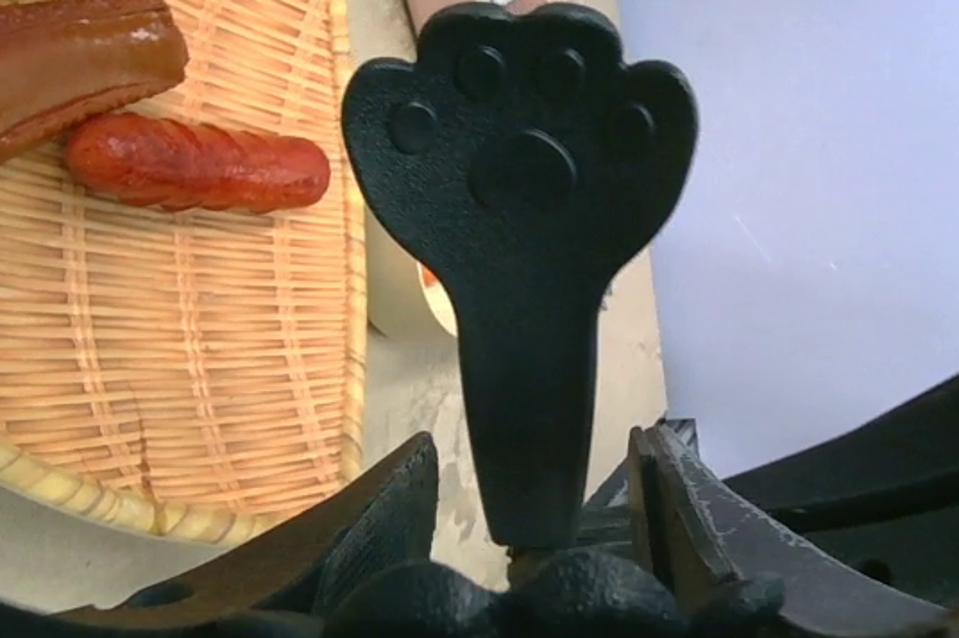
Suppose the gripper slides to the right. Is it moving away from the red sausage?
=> yep
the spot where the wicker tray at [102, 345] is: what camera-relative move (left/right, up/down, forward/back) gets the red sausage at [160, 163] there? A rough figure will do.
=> left by 1 inch, down by 2 inches and forward by 0 inches
